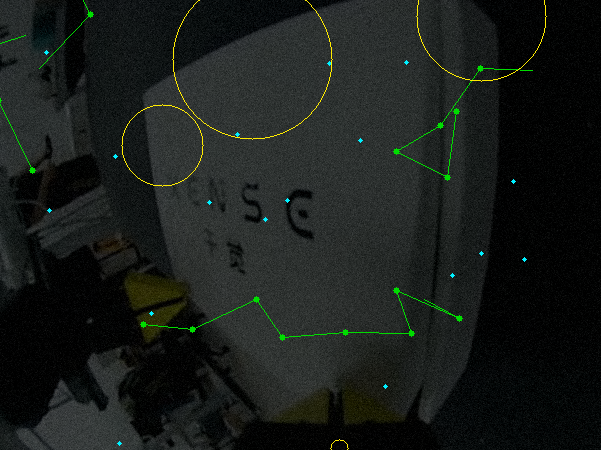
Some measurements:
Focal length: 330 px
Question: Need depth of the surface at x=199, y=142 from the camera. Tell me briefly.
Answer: Roughly 139 millimeters from the viewpoint.

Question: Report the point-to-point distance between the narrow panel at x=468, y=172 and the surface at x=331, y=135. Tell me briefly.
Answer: Approximately 36 millimeters.

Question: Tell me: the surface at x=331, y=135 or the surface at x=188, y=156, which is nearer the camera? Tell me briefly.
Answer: the surface at x=331, y=135

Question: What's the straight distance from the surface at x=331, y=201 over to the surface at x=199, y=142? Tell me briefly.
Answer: Estimated: 79 millimeters.

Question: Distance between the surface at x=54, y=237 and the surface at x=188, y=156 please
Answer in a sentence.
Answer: The distance is about 1939 millimeters.

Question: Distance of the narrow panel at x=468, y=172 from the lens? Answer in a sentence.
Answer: I'd say 72 millimeters.

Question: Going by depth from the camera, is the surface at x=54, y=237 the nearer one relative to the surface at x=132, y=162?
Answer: Nope.

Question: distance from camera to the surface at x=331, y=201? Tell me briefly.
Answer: 89 millimeters or so.

